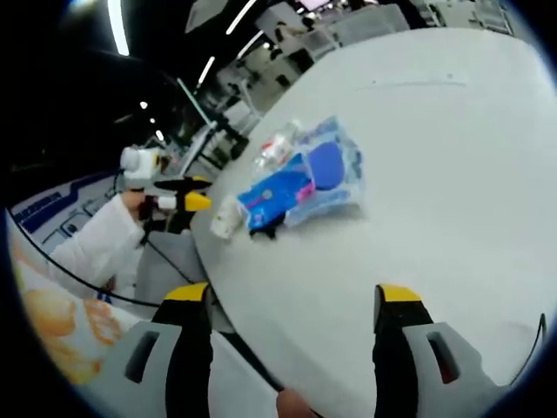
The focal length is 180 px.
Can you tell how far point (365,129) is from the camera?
Point (365,129) sits 28.5cm from the camera.

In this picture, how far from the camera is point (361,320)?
Point (361,320) appears at a camera distance of 14.8cm.

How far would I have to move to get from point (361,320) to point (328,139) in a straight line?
The distance of point (361,320) from point (328,139) is about 29.0cm.

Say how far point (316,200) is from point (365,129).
Straight-line distance, point (316,200) to point (365,129): 16.8cm.

